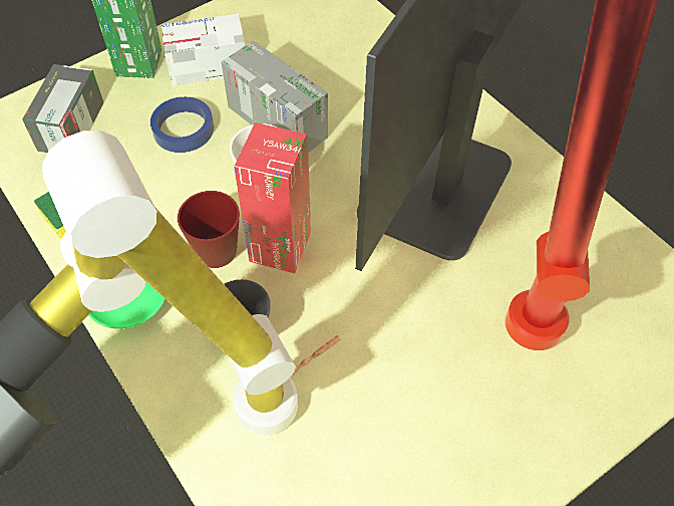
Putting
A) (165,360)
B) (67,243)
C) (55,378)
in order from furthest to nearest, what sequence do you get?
(55,378) → (165,360) → (67,243)

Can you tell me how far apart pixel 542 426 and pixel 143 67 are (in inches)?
32.72

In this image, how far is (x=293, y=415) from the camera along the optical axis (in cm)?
93.1

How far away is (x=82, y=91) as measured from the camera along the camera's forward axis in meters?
1.160

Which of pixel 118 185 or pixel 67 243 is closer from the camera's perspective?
pixel 118 185

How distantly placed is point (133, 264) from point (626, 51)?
1.363 ft

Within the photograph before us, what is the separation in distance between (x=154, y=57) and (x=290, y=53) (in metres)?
0.230

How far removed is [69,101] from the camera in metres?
1.141

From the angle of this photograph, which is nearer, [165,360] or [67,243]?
[67,243]

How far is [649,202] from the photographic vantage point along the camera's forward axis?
2.124 m

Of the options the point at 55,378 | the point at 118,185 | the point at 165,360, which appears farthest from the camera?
the point at 55,378

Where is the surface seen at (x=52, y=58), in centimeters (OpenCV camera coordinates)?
(-92.3, -63.0, 242.9)

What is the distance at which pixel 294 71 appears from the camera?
1143mm

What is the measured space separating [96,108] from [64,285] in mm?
627

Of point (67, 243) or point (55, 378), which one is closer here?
point (67, 243)

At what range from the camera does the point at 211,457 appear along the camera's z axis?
918 mm

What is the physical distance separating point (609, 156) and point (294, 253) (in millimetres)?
446

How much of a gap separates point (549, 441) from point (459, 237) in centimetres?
30.3

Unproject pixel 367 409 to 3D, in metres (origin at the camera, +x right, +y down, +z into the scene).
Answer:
(0.038, 0.195, 0.955)

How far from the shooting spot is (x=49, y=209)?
1077 mm

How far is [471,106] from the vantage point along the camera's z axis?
96.8cm

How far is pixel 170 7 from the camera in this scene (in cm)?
256.8

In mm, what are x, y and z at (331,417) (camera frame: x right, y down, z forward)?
(-7, 204, 948)
